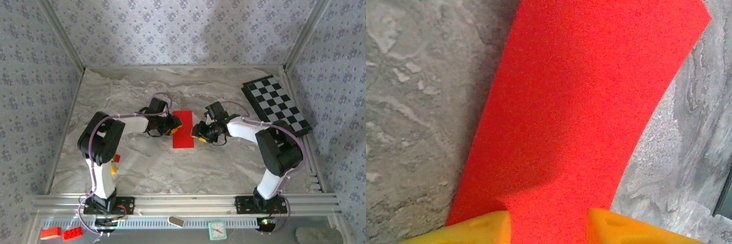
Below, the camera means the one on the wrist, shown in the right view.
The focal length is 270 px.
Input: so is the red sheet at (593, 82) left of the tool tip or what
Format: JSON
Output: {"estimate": false}
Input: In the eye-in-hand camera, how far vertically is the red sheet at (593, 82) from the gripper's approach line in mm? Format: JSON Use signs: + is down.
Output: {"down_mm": -43}
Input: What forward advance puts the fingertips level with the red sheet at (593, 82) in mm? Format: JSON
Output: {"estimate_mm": 25}
